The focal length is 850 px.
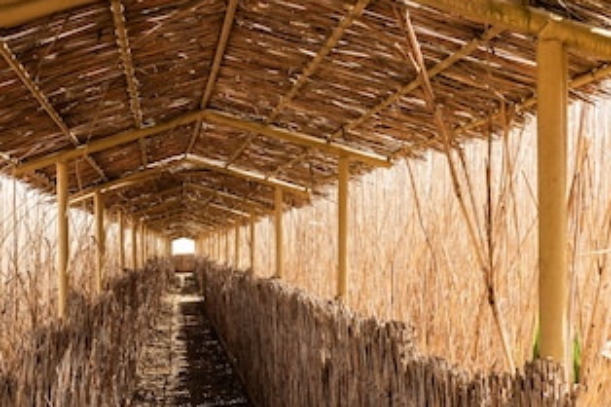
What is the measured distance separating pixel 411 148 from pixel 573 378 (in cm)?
254

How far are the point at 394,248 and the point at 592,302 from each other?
7.61ft

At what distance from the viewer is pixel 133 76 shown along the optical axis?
155 inches

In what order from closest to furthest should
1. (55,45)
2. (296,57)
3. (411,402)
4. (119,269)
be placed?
1. (411,402)
2. (55,45)
3. (296,57)
4. (119,269)

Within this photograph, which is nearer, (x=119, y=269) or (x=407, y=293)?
(x=407, y=293)

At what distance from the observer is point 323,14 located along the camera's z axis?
3119 mm

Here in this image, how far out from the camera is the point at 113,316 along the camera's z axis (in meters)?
4.93

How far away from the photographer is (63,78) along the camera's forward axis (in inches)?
143

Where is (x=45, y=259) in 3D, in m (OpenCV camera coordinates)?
(-1.74, 0.38, 5.54)

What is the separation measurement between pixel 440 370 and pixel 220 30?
1.95 metres

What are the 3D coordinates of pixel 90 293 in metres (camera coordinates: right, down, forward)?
(-1.66, 0.69, 6.41)

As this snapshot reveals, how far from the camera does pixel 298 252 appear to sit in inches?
376

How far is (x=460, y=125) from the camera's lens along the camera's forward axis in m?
4.20

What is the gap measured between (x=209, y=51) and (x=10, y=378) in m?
2.17

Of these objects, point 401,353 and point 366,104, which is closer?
point 401,353

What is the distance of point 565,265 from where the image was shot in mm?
2419

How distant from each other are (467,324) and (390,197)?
222 centimetres

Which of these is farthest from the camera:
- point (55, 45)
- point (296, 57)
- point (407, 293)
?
point (407, 293)

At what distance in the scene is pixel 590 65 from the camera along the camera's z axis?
9.60ft

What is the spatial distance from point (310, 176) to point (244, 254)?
10.5 metres

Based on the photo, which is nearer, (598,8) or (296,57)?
(598,8)

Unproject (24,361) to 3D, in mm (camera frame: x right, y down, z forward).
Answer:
(-761, 427, 2224)

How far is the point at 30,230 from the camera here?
5.39m
